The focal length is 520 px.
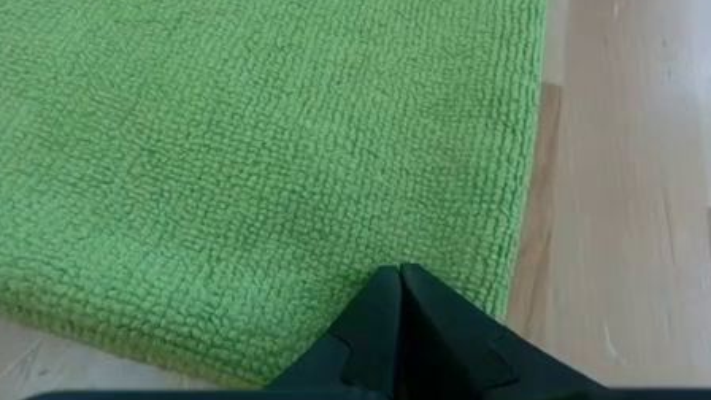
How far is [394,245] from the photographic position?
119mm

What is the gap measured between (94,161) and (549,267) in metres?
0.11

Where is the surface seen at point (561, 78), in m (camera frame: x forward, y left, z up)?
(0.158, -0.063, 0.037)

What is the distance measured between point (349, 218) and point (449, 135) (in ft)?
0.12

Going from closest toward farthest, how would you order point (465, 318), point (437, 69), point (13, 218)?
point (465, 318) → point (13, 218) → point (437, 69)

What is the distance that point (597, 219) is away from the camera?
13.7cm

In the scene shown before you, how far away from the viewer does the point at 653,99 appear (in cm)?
16.2

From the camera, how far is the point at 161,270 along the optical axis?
0.11 meters

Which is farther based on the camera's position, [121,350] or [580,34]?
[580,34]

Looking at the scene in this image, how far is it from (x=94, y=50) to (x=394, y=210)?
88 mm

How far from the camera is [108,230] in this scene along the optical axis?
0.362ft

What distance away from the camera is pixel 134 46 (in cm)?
13.4

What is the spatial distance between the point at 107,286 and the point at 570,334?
10.4 cm

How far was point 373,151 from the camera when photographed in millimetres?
130

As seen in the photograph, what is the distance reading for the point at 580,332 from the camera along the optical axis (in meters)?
0.12

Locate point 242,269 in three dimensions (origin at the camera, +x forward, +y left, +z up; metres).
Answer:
(0.111, 0.025, -0.015)

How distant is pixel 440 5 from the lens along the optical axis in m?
0.16

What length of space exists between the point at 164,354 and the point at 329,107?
0.07 meters

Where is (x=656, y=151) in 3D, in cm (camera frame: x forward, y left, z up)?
(15.2, -8.9, 1.4)

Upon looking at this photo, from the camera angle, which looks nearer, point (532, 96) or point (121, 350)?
point (121, 350)

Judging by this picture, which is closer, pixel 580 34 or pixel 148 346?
pixel 148 346

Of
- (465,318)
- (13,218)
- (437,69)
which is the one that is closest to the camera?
(465,318)
